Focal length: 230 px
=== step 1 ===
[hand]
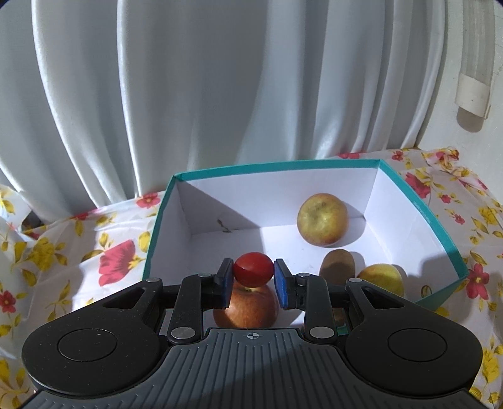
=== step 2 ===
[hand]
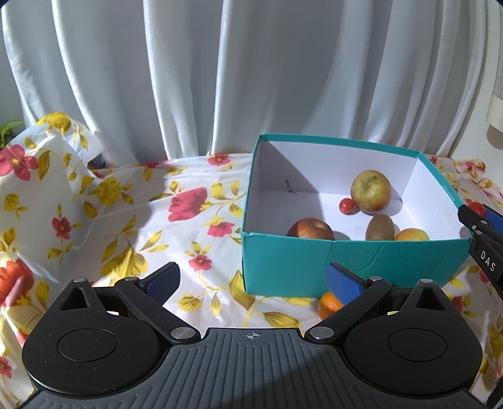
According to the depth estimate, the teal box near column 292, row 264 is 21.4cm from the camera.
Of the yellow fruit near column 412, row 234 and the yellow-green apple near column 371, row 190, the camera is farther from the yellow-green apple.
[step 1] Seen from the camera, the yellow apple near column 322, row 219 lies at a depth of 28.3cm.
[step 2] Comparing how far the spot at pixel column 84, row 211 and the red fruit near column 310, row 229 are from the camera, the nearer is the red fruit near column 310, row 229.
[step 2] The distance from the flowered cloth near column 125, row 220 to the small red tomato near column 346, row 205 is 36.4cm.
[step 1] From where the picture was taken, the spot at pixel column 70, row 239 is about 33.9cm away.
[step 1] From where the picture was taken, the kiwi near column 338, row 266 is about 25.1cm away.
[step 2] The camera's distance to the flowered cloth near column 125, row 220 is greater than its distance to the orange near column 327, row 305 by 13.8cm.
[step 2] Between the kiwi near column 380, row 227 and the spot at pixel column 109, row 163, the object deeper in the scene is the spot at pixel column 109, row 163.
